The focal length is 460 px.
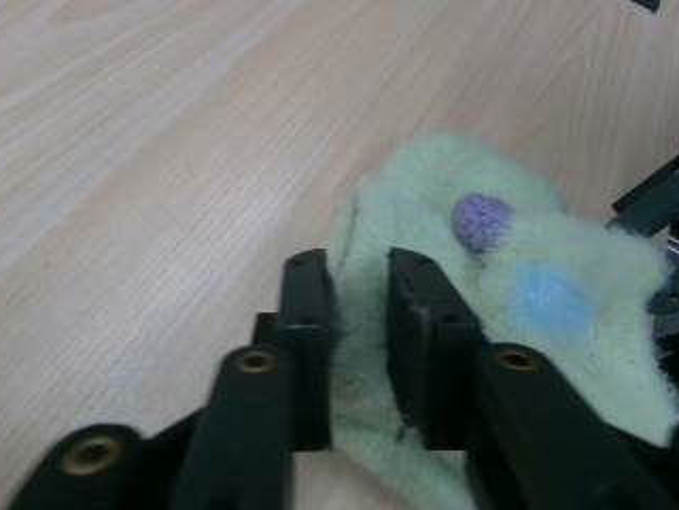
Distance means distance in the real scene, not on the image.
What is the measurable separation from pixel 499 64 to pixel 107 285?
0.207 m

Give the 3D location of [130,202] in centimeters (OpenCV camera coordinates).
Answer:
(-6.8, -1.7, 14.7)

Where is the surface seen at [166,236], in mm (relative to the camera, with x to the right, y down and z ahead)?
(-55, -6, 145)

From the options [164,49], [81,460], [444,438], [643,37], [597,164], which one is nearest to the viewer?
[81,460]

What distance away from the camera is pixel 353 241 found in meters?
0.120

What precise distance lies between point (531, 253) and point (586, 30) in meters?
0.207

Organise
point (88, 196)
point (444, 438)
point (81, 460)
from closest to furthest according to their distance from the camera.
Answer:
1. point (81, 460)
2. point (444, 438)
3. point (88, 196)

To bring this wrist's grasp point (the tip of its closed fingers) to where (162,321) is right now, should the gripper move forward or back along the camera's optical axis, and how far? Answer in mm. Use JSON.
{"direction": "forward", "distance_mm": 19}

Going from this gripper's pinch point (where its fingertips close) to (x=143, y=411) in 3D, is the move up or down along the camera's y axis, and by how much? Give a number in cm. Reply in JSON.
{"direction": "down", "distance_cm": 3.4}

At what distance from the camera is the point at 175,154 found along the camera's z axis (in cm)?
16.0

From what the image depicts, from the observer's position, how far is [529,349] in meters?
0.072

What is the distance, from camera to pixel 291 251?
15.5cm

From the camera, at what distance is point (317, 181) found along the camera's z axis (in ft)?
0.559

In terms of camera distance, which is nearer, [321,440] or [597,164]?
[321,440]

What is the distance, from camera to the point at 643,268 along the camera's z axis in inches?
5.23

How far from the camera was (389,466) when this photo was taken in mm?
99

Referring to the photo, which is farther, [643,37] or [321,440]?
[643,37]

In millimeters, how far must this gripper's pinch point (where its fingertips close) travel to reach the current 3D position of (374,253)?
9

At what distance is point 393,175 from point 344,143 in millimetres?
33

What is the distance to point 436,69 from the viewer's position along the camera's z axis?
0.716ft

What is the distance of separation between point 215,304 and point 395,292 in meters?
0.068

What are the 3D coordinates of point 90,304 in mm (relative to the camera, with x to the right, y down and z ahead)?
(-72, 14, 129)

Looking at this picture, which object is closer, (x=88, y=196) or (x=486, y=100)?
(x=88, y=196)

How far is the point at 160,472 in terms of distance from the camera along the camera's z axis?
61 mm

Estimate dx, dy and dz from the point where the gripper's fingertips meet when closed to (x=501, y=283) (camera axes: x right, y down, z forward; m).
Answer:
(0.036, 0.000, 0.005)

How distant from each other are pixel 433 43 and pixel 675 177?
128 mm

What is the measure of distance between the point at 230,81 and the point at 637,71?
8.91 inches
